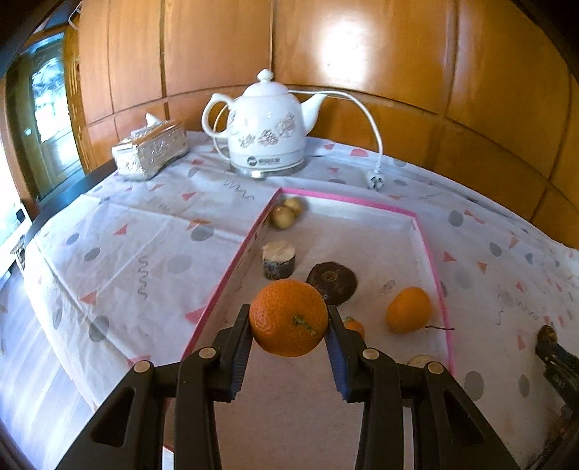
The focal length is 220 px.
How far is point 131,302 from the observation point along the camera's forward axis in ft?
0.595

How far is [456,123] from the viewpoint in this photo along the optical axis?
0.315 metres

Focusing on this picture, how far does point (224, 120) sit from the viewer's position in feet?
1.647

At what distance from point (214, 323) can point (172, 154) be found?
459 millimetres

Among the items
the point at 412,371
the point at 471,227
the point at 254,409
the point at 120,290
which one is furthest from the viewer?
the point at 471,227

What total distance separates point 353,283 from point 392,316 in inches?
1.73

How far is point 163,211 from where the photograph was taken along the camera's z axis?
30.1 centimetres

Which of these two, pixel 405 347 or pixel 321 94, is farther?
pixel 321 94

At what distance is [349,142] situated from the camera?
44.6cm

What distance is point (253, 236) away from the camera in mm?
221

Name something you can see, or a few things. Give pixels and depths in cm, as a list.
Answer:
- pink-rimmed tray (325, 232): 26.1 cm
- white teapot kettle (268, 130): 32.0 cm
- dark brown round fruit (332, 282): 17.8 cm
- silver tissue box (150, 152): 37.8 cm

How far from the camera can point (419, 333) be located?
16.3cm

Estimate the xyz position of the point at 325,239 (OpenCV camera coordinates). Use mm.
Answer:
(43, -13, 252)

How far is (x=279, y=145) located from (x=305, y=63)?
0.781 ft

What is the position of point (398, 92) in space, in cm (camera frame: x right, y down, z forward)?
(23.0, -32.8, 32.8)

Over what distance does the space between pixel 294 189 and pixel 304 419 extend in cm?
25.4

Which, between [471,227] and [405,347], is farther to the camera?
[471,227]

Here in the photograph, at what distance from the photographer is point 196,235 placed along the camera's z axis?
258mm
